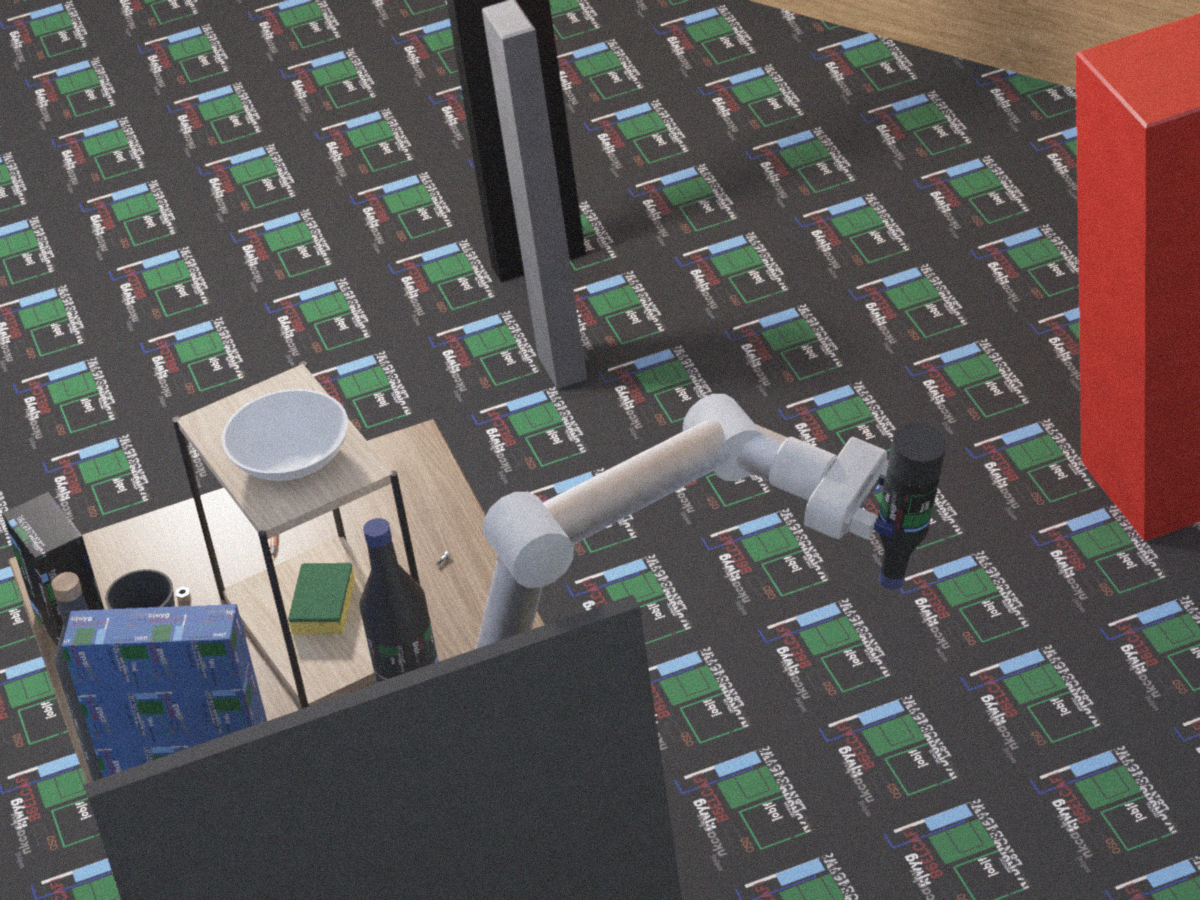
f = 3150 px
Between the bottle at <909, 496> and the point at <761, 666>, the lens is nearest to the bottle at <909, 496>.
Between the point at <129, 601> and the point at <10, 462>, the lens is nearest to the point at <129, 601>.
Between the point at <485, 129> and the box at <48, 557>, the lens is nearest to the box at <48, 557>.
